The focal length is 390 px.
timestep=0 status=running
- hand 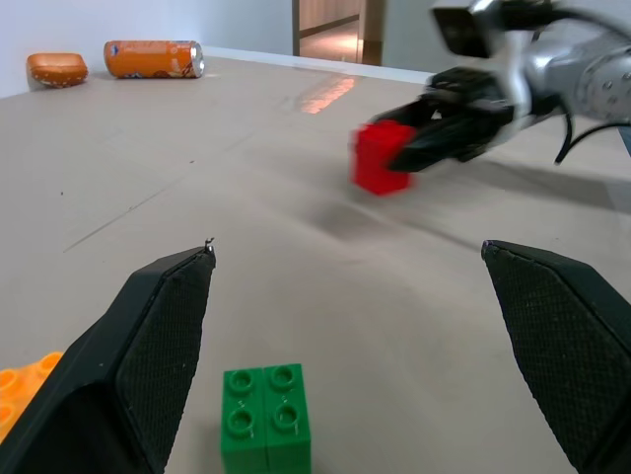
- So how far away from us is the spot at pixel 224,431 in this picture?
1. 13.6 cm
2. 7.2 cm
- 1
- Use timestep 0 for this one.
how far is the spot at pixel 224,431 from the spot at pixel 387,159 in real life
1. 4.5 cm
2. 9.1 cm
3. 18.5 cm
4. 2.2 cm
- 3
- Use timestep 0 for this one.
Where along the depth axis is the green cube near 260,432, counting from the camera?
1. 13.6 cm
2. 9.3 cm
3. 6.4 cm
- 1
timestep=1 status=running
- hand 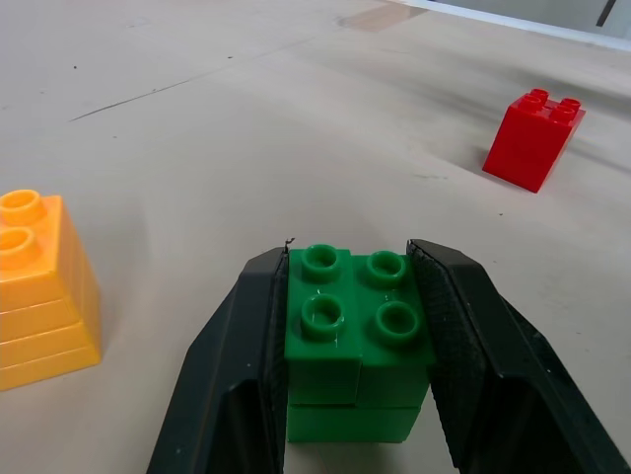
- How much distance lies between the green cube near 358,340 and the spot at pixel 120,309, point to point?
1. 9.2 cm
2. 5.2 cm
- 1
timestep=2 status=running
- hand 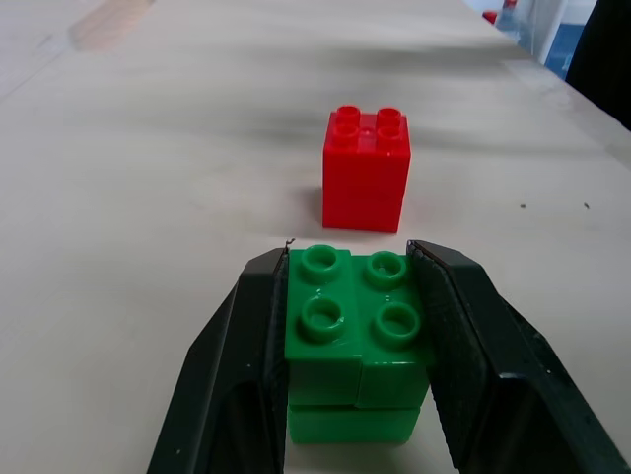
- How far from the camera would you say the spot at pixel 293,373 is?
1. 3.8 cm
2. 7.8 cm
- 2
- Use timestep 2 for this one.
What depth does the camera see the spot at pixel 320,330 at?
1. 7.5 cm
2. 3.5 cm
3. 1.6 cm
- 1
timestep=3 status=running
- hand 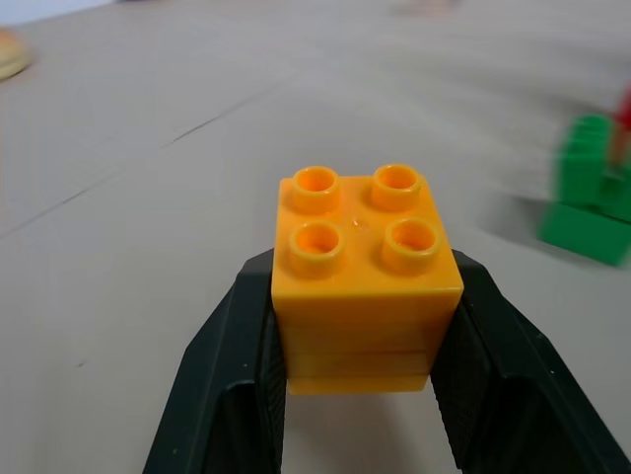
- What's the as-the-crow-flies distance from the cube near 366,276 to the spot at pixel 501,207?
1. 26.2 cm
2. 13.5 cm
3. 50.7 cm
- 2
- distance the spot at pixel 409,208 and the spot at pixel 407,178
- 0.7 cm
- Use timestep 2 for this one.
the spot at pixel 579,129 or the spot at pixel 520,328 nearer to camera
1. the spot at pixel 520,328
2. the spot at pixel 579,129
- 1
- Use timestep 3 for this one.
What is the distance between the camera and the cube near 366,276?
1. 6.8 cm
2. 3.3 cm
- 1
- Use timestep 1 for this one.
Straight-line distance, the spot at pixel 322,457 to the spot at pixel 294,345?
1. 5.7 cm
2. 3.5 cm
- 2
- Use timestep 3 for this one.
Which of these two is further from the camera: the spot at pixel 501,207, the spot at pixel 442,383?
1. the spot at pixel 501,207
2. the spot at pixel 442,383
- 1
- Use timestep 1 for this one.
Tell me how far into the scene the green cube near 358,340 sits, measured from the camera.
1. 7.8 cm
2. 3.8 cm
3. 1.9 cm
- 1
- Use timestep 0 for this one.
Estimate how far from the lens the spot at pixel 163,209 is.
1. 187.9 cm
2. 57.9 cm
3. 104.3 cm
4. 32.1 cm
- 4
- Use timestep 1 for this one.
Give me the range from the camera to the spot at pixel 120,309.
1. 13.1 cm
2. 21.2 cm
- 1
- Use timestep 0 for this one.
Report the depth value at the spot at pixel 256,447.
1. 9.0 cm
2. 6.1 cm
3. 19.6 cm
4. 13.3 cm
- 4
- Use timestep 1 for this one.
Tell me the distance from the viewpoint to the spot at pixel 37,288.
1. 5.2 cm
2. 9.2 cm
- 2
